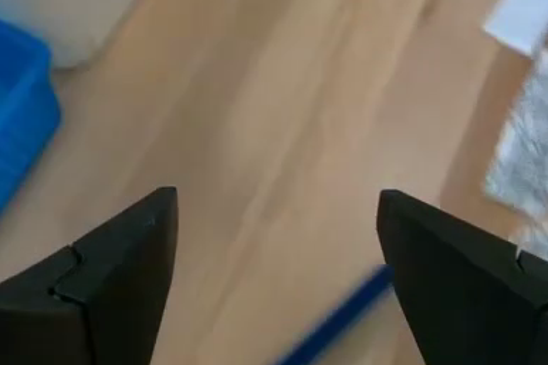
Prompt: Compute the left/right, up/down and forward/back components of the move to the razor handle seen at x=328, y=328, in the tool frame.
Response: 1.1 in right, then 3.4 in down, then 2.3 in forward

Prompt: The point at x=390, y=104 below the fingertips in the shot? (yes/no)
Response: no

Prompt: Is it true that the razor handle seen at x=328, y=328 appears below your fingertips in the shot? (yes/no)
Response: yes

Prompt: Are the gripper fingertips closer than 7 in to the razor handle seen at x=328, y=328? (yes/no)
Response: yes

